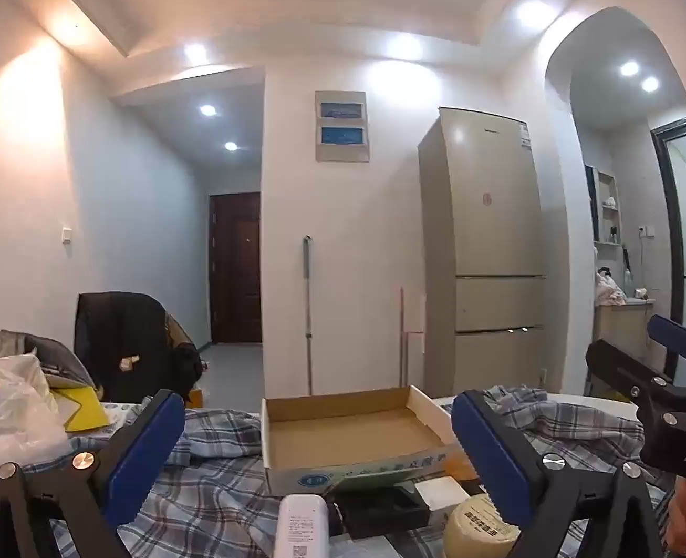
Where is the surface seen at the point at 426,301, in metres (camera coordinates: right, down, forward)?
(0.483, 0.123, 1.814)

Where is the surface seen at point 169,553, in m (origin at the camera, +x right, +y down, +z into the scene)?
(-0.138, 0.225, 0.163)

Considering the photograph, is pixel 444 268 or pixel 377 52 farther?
pixel 377 52

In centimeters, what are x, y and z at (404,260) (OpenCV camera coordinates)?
(35.5, -11.0, 183.5)

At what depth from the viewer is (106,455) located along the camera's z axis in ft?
0.187

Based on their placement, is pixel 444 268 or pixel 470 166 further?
pixel 444 268

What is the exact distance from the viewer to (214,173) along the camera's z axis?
4.197m

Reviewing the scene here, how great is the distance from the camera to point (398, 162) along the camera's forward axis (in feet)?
6.037

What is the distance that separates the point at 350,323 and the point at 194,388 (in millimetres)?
1290

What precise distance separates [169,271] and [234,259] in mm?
1316

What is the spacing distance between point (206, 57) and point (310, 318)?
1.892 m

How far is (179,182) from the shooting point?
3.289 m

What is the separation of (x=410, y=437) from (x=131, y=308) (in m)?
1.380

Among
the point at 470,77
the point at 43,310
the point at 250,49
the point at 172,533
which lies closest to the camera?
the point at 172,533

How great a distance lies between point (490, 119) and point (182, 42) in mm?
1876

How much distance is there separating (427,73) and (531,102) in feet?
2.415

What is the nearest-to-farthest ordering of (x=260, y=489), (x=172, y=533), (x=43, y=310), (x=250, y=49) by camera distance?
(x=172, y=533), (x=260, y=489), (x=43, y=310), (x=250, y=49)

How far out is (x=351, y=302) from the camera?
5.941ft

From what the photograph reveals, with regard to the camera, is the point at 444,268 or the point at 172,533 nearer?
the point at 172,533

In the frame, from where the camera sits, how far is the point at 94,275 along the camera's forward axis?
176.3cm

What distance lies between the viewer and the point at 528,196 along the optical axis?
1372mm

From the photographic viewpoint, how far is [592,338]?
1.498m

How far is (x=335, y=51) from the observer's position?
70.33 inches
